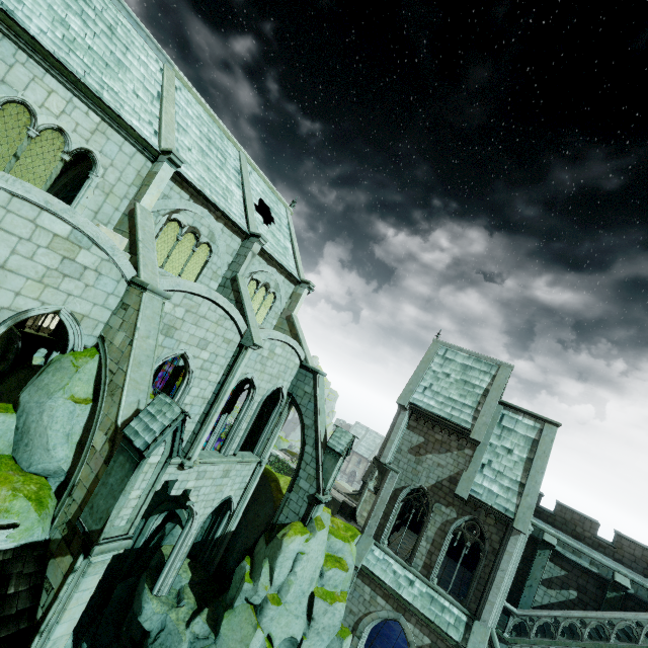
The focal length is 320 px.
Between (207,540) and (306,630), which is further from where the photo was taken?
(207,540)

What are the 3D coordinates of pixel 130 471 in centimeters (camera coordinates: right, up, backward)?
(-460, -349, -768)

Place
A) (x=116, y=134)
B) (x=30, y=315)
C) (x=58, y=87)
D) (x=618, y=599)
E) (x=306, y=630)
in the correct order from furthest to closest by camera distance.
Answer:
(x=618, y=599), (x=306, y=630), (x=116, y=134), (x=58, y=87), (x=30, y=315)

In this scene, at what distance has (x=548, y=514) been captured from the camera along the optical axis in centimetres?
2225

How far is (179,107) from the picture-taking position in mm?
16391

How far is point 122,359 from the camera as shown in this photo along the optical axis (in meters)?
9.54

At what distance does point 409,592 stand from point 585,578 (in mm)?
9813

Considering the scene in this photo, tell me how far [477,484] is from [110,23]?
2877cm

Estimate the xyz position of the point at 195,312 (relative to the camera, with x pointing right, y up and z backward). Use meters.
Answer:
(-5.26, 0.48, -13.30)

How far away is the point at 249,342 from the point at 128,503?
835cm

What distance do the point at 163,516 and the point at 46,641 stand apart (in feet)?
52.6

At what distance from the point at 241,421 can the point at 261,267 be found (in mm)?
9111

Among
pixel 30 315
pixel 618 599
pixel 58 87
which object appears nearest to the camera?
pixel 30 315

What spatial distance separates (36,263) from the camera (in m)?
8.73

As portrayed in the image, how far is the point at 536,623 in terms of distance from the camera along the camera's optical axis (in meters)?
16.4

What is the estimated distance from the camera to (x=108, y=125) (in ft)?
38.5

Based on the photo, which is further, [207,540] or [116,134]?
[207,540]

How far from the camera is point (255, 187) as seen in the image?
21.9 meters

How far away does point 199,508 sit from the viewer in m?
16.8

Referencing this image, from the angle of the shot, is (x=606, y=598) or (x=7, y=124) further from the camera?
(x=606, y=598)

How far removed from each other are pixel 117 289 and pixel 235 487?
13.4m

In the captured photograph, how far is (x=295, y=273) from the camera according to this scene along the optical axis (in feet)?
74.0

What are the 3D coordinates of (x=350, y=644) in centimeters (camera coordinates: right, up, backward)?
(152, -1820, -1841)
